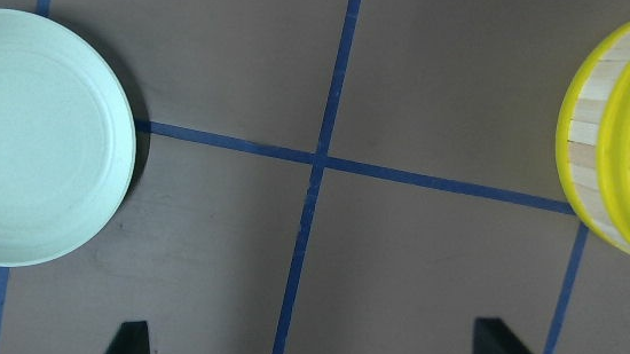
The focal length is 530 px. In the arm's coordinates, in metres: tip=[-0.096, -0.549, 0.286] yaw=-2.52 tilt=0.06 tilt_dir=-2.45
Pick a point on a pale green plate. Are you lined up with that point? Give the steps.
Pale green plate: pixel (17, 139)
Spot straight below the gripper: (260, 175)
Gap right in the picture ≈ -0.198 m
Gap up in the picture ≈ 0.033 m
Picture right, in the arm's axes = (cos(yaw), sin(yaw)) = (cos(-2.52), sin(-2.52)) = (-0.813, -0.582)
Picture up, in the arm's axes = (-sin(yaw), cos(yaw)) = (0.582, -0.813)
Move = gap right * picture right + gap up * picture up = -0.198 * (-0.813, -0.582) + 0.033 * (0.582, -0.813) = (0.180, 0.088) m
Goal = tip + move = (-0.096, -0.549) + (0.180, 0.088) = (0.084, -0.461) m
Length of the move = sqrt(0.180^2 + 0.088^2) = 0.200 m
Lined up (within 0.02 m)? 0.200 >= 0.02, so no
